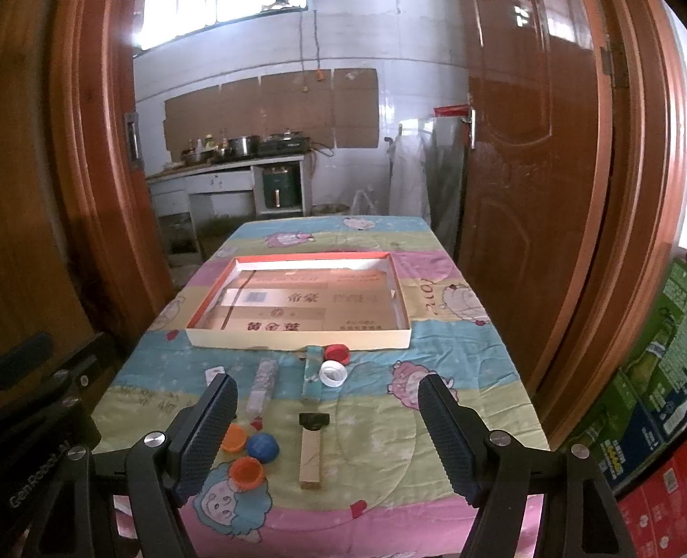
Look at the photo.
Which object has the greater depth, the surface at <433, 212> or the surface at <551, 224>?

the surface at <433, 212>

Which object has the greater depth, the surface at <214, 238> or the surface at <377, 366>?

the surface at <214, 238>

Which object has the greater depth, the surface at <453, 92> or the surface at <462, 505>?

the surface at <453, 92>

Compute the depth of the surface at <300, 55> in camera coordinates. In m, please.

1.81 meters

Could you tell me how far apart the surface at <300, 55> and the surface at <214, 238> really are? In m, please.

1.58 meters

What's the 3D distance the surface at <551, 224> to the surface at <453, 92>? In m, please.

1.95 meters

